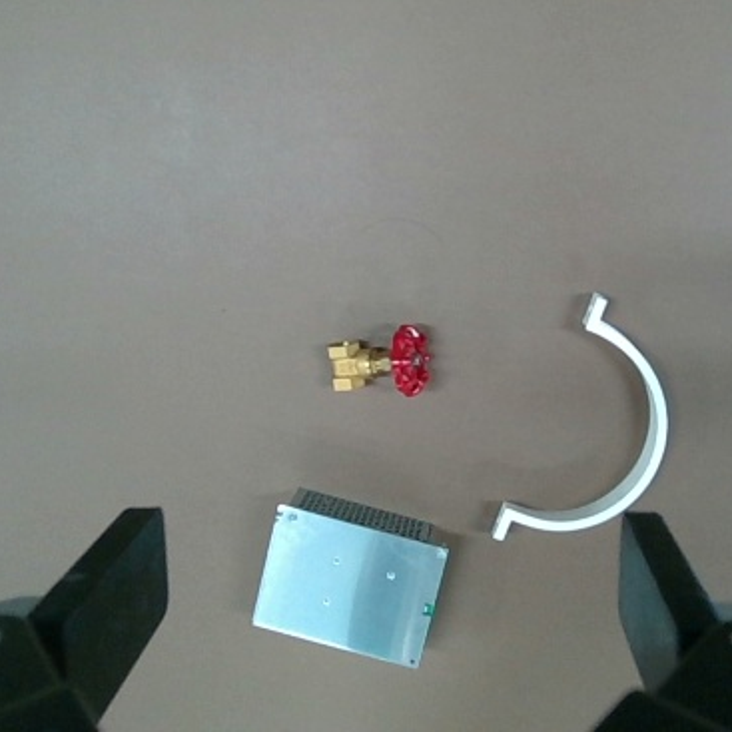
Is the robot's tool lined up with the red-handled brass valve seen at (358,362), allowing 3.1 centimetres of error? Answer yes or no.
no

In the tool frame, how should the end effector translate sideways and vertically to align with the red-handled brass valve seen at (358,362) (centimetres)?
left 5.2 centimetres / down 4.7 centimetres

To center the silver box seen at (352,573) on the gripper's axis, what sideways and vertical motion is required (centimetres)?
left 5.6 centimetres / down 20.3 centimetres

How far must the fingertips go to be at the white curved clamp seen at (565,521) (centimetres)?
44.0 centimetres

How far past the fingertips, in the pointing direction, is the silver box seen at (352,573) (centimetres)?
38.8 centimetres

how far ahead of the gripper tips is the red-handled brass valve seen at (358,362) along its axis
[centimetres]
40.4 centimetres

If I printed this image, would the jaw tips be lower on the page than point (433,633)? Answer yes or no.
no

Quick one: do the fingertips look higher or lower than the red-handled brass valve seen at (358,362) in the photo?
lower

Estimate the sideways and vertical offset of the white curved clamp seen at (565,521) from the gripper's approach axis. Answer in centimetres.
right 10.2 centimetres / down 16.6 centimetres

